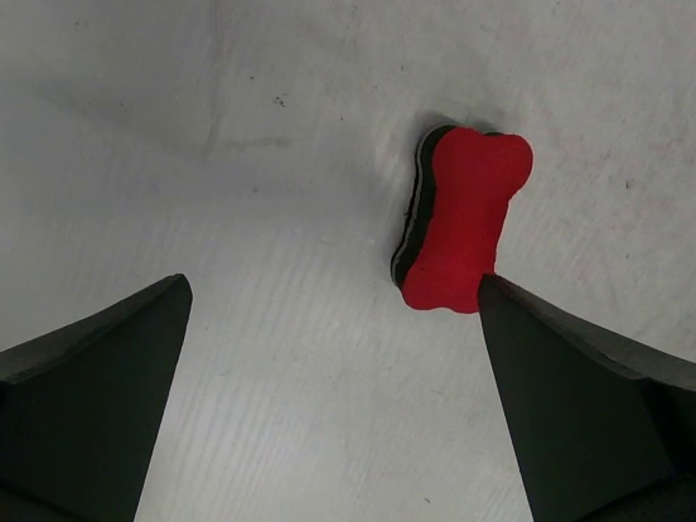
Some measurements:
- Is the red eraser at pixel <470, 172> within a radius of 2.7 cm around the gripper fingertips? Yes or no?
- no
